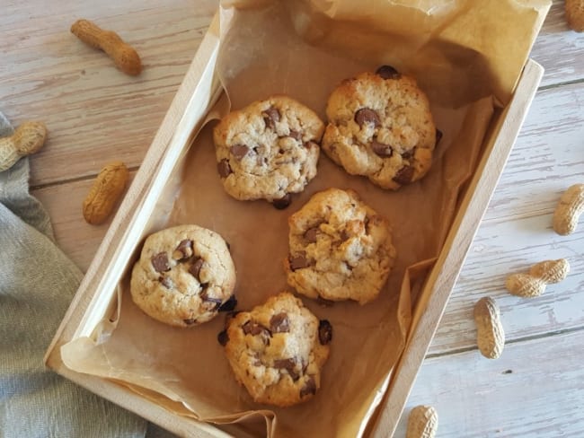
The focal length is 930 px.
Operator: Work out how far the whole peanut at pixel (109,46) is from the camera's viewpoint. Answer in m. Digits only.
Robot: 0.472
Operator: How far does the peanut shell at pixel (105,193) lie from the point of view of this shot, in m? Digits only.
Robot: 0.465
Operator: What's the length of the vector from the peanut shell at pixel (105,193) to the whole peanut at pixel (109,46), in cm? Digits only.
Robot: 7.6
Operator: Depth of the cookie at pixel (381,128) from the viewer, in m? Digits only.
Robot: 0.463
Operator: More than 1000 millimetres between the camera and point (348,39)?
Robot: nope
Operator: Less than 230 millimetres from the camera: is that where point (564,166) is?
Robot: nope
